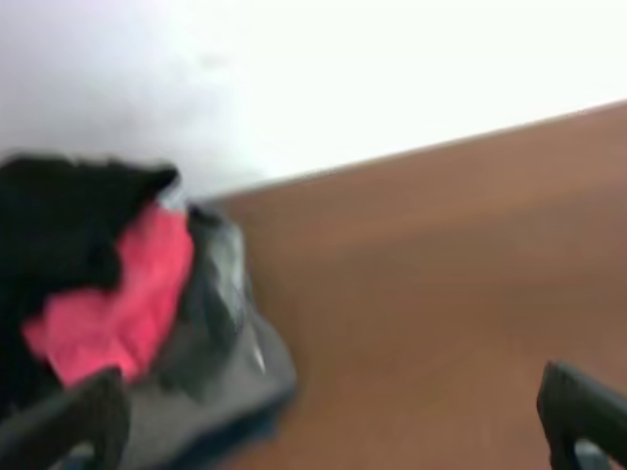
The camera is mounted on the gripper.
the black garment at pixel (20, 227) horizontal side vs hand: left
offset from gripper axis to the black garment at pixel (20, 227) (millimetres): 222 left and 52 down
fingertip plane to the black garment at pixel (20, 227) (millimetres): 196
